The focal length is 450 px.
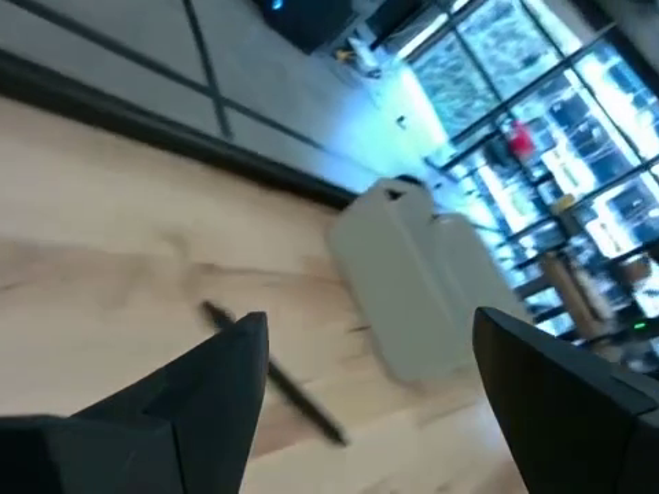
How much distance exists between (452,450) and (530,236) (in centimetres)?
400.3

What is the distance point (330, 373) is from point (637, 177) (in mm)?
4130

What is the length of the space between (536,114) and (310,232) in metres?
4.299

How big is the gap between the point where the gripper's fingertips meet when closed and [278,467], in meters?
0.198

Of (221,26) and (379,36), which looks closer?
(221,26)

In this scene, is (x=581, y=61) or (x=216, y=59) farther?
(x=581, y=61)

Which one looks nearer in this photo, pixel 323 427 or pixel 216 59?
pixel 323 427

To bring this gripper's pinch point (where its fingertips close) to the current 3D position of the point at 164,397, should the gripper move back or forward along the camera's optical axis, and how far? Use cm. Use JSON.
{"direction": "back", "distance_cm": 4.6}

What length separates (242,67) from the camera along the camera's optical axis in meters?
2.418

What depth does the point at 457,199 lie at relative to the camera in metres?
4.489

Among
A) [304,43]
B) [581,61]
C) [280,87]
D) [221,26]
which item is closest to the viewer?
[221,26]

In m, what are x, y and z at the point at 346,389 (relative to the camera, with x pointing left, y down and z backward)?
(-0.014, 0.115, -0.358)

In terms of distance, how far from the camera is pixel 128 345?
0.234 meters

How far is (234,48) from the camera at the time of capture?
8.091 feet

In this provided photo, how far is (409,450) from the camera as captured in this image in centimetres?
38.0

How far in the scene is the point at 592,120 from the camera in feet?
12.451

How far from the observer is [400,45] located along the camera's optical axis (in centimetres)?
491.2

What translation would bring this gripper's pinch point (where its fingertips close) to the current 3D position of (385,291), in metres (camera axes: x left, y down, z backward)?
(-0.042, 0.022, -0.305)

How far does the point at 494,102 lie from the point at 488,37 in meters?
0.665

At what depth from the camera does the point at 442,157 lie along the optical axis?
4669 mm

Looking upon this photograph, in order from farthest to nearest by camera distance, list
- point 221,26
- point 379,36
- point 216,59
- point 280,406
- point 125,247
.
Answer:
point 379,36, point 221,26, point 216,59, point 280,406, point 125,247

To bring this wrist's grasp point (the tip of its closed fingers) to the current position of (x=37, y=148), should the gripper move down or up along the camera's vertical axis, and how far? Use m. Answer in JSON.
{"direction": "up", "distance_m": 0.076}

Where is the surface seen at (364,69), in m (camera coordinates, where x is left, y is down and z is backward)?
(-0.328, -1.668, -4.182)

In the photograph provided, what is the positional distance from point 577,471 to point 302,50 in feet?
11.703

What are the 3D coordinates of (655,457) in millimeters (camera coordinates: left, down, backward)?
(-40, 26, -54)

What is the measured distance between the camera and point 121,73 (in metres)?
1.636
